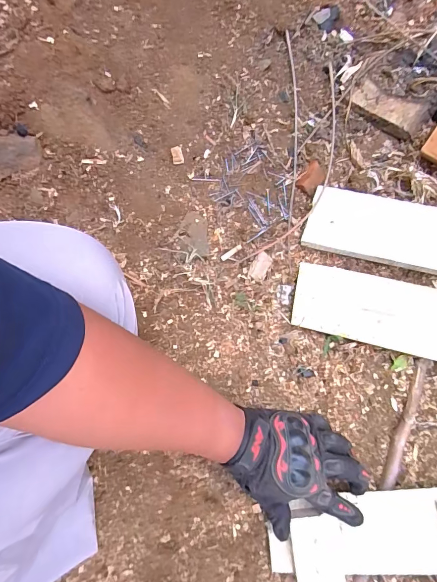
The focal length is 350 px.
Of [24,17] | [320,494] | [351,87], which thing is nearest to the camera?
[320,494]

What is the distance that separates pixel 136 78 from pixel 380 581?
0.72 m

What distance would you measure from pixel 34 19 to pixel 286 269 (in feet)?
1.51

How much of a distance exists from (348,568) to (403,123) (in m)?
0.61

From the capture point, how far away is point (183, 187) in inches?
19.74

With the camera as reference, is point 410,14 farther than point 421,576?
Yes

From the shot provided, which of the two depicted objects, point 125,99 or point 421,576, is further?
point 125,99

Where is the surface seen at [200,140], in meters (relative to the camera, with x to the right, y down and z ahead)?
(-0.026, -0.217, 0.509)

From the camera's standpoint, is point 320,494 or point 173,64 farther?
point 173,64

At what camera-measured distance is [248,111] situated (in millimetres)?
532

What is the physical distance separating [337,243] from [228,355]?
220mm

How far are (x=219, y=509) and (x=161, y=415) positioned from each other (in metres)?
0.24

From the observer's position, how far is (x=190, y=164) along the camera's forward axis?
1.654ft

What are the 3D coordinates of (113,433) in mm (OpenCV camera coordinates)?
(-82, 112, 276)

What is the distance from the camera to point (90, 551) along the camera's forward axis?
0.40m

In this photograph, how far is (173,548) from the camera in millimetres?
438

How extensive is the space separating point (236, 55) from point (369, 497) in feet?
2.09

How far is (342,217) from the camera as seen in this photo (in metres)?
0.51

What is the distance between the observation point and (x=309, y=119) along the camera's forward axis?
55.5cm

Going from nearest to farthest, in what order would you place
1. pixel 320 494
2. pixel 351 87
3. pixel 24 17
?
pixel 320 494 < pixel 24 17 < pixel 351 87

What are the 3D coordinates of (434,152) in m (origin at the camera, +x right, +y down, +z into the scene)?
(0.312, -0.200, 0.509)

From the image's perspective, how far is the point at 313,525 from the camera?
0.41m

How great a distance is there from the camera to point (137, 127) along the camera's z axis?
49.7cm
